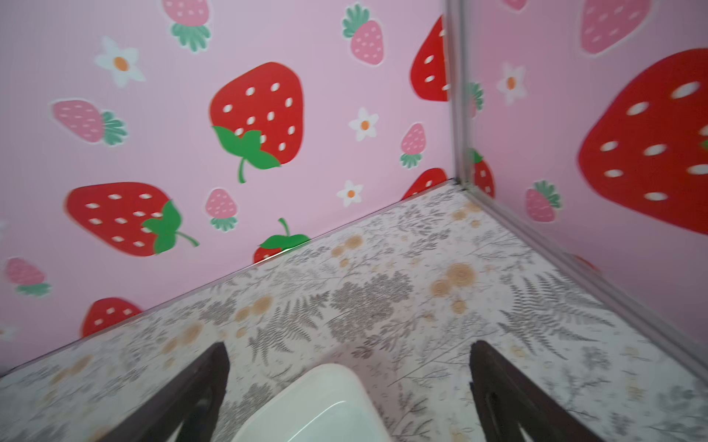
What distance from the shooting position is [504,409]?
77 mm

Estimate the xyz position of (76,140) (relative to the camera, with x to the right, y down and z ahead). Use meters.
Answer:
(-0.468, -0.117, 0.425)

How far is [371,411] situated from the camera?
10.98 inches

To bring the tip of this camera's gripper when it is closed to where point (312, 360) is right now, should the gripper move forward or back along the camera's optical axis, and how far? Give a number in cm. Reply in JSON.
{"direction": "forward", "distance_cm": 27.6}

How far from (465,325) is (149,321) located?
0.64 meters

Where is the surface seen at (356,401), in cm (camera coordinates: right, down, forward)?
(0.9, 21.5, 30.4)

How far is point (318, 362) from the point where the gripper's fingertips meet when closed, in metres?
0.32

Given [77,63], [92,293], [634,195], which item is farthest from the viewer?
[92,293]

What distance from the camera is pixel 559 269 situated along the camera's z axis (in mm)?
359

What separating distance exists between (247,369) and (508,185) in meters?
0.56

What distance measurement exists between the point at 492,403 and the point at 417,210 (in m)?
0.49

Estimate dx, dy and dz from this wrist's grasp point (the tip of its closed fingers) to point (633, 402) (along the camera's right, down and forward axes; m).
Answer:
(0.275, 0.120, 0.146)

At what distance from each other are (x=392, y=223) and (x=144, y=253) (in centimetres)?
54.6

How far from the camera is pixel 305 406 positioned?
0.31 metres

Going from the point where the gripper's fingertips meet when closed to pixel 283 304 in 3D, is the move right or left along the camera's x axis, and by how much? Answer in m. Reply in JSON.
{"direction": "left", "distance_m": 0.123}

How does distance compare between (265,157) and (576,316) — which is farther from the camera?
(265,157)

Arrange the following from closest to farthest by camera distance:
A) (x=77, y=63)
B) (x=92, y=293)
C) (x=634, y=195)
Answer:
(x=634, y=195) → (x=77, y=63) → (x=92, y=293)

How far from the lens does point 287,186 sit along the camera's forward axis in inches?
21.50

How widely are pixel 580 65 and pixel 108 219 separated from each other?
802 millimetres

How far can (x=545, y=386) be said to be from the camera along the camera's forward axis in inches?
10.55

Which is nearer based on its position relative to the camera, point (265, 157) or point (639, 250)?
point (639, 250)

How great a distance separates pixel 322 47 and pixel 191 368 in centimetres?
48.7

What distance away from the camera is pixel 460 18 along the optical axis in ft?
1.45

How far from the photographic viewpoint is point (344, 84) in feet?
1.57

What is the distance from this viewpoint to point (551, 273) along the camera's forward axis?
0.36 m

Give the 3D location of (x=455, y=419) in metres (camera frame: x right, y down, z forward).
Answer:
(0.116, 0.210, 0.270)

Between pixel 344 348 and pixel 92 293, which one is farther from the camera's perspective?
pixel 92 293
